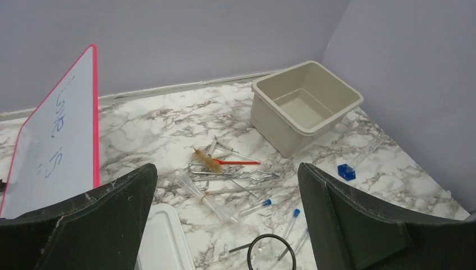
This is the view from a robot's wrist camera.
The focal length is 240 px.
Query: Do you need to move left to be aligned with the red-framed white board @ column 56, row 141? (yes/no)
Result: Yes.
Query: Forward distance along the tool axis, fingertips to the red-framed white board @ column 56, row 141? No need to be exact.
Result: 18 cm.
